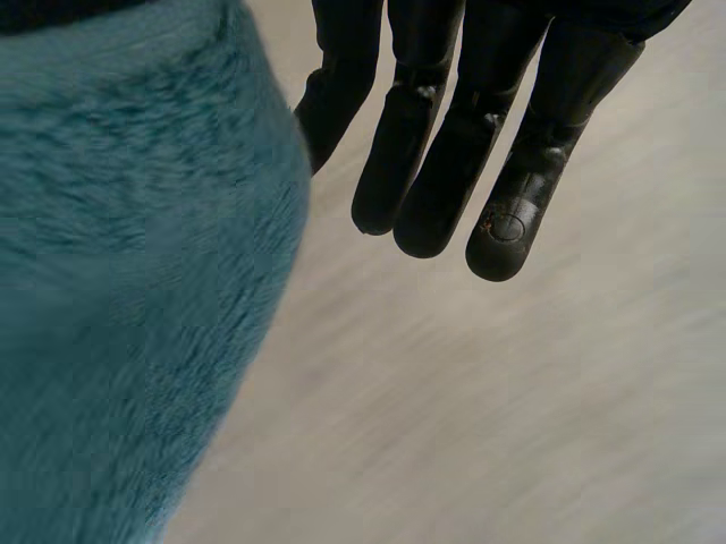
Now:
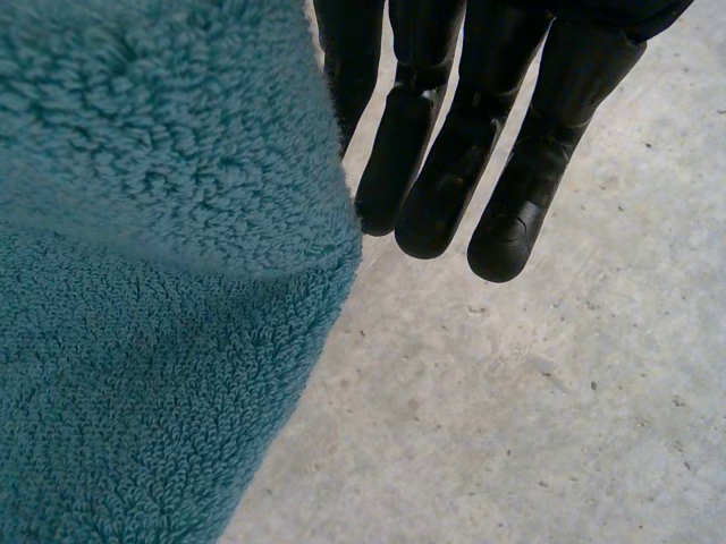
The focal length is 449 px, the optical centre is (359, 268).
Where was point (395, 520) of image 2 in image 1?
[264, 510]
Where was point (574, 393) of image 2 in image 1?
[492, 390]
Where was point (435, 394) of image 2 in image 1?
[338, 369]
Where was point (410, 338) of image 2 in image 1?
[321, 300]
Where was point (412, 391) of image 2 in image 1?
[312, 361]
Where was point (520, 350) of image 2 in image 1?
[442, 334]
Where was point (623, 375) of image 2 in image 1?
[546, 377]
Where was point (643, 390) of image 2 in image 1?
[563, 396]
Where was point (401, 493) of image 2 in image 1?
[277, 478]
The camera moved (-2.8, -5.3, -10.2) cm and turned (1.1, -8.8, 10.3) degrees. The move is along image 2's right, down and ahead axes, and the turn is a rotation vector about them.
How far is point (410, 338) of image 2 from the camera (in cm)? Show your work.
Same point in image 1: (321, 300)
Lens distortion: small
Without the rotation = (321, 300) rotated by (-1.1, 8.8, -10.3) degrees = (397, 309)
Disparity in y = 309 - 338 = -29 px
Pixels from centre = 309 - 268 = 41 px
Depth = (focal length · move down - pixels from centre · move ahead) / disparity = (449 · (-5.3) - 41 · (-10.2)) / (-29) = (-2379.7 - (-418.2)) / (-29) = -1961.5 / (-29) = 67.6 cm
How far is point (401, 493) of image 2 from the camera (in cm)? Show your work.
Same point in image 1: (277, 478)
Lens distortion: small
Without the rotation = (277, 478) rotated by (-1.1, 8.8, -10.3) degrees = (385, 492)
Disparity in x = 385 - 401 = -16 px
Pixels from centre = 385 - 359 = 26 px
Depth = (focal length · move right - pixels from centre · move ahead) / disparity = (449 · (-2.8) - 26 · (-10.2)) / (-16) = (-1257.2 - (-265.2)) / (-16) = -992 / (-16) = 62.0 cm
